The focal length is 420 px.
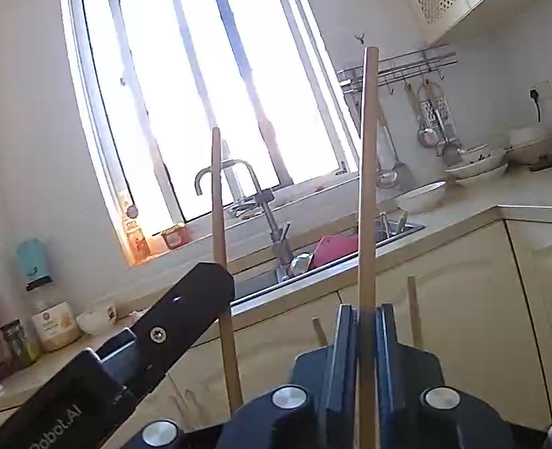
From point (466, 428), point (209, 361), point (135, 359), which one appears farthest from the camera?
point (209, 361)

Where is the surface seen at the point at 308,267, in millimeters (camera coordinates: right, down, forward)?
(85, 112, 1086)

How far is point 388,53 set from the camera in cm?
141.6

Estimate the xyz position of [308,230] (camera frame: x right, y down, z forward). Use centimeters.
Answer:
(11.3, 1.9, 143.4)

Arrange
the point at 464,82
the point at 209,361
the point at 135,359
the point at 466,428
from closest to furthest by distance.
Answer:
the point at 466,428, the point at 135,359, the point at 209,361, the point at 464,82

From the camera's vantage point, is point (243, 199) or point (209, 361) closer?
point (209, 361)

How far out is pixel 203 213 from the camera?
1.534m

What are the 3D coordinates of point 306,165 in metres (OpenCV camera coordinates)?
(0.111, -0.221, 1.547)

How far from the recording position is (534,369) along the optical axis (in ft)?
2.975

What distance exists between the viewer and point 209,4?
150.3 centimetres

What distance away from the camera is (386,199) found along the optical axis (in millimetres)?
1406

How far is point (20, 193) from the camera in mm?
1368

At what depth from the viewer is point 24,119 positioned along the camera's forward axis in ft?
4.490

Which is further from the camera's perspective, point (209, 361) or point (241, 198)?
point (241, 198)

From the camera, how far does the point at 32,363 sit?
1168 millimetres

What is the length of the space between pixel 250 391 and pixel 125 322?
584 mm

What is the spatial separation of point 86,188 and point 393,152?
1126 mm

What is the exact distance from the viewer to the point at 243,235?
143.0cm

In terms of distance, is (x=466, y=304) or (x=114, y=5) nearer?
(x=466, y=304)

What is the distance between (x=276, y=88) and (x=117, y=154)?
659mm

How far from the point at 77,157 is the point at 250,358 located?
1.002 metres

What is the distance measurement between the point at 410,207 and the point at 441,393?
3.894ft

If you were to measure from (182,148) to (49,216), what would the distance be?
576 millimetres
